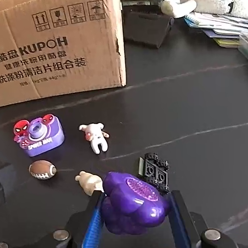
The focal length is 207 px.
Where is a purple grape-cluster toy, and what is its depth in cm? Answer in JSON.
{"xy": [133, 207], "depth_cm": 9.5}
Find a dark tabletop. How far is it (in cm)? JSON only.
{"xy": [243, 136], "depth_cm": 22.5}
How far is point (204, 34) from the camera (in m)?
0.394
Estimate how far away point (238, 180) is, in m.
0.192
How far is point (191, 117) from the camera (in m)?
0.248
